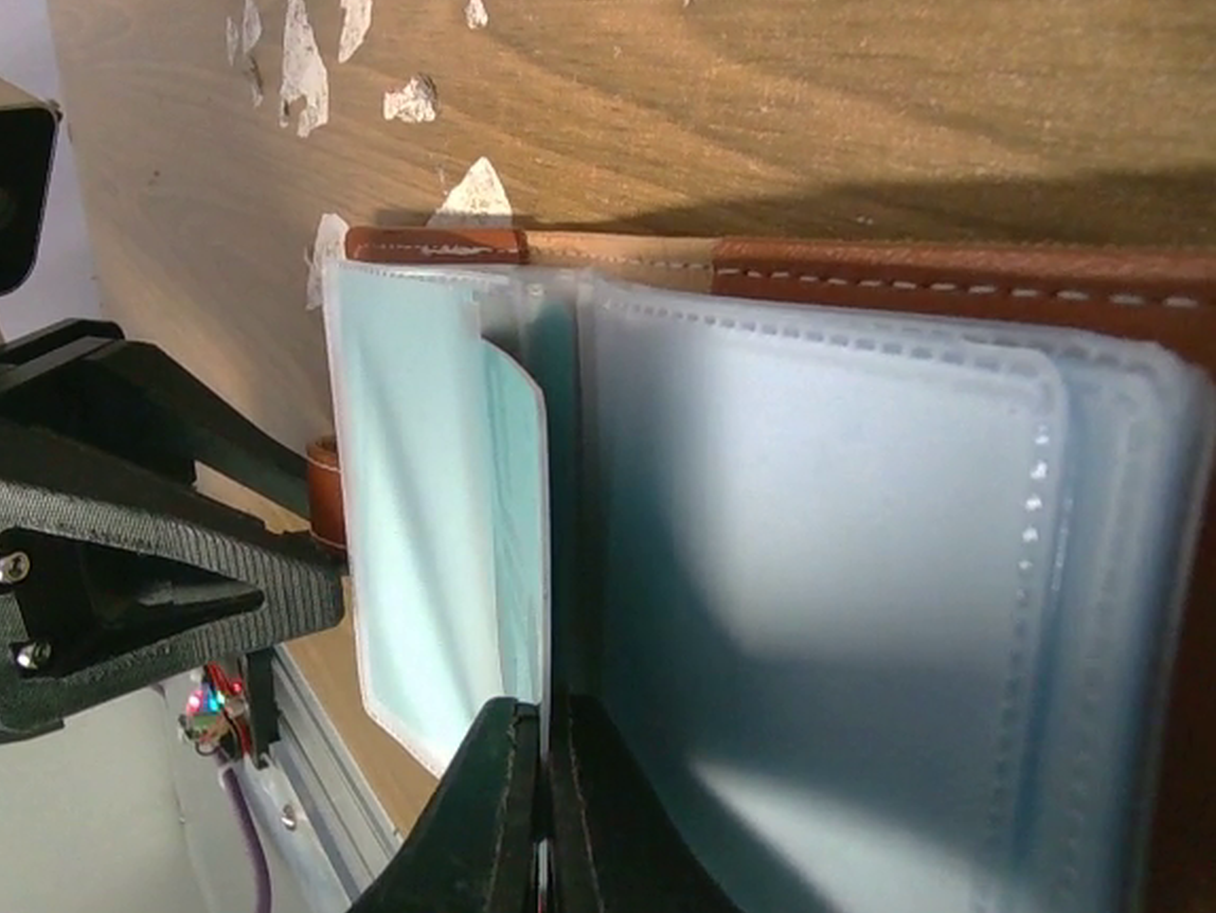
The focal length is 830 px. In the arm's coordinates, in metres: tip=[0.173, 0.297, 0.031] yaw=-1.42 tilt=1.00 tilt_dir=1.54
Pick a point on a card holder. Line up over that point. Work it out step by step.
Card holder: at (960, 276)
Where the gripper would land: (629, 706)
Gap right in the picture ~ 0.031 m
Gap up in the picture ~ 0.054 m
Picture right, in the arm's axes = (cos(yaw), sin(yaw)) = (cos(-1.42), sin(-1.42)) = (0.150, -0.989)
Picture up, in the arm's axes = (-sin(yaw), cos(yaw)) = (0.989, 0.150)
Move = gap right * picture right + gap up * picture up = 0.031 * (0.150, -0.989) + 0.054 * (0.989, 0.150) = (0.058, -0.023) m
Goal = tip + move = (0.173, 0.297) + (0.058, -0.023) = (0.231, 0.274) m
Length of the move = sqrt(0.058**2 + (-0.023)**2) = 0.062 m
Lined up before the move (within 0.02 m)? 0.062 >= 0.02, so no
